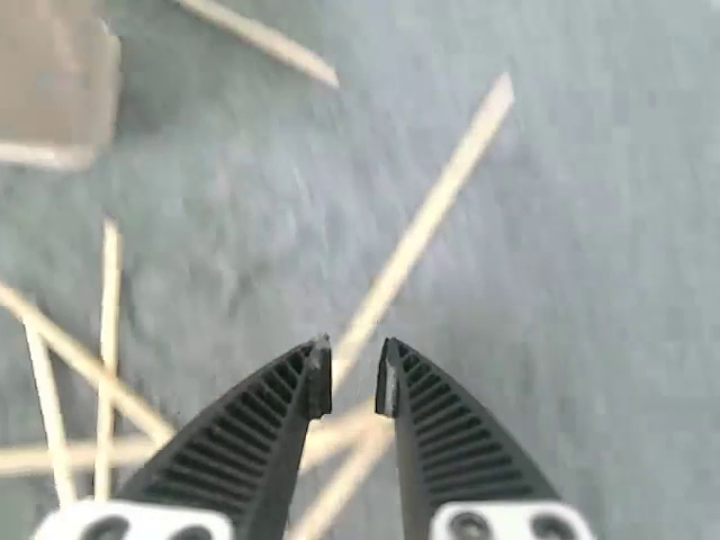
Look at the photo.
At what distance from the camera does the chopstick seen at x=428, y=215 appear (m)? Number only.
0.246
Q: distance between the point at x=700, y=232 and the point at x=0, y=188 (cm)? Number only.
34.1
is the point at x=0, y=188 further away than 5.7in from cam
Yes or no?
Yes
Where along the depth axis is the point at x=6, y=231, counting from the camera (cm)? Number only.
20.4
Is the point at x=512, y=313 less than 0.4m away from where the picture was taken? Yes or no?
Yes
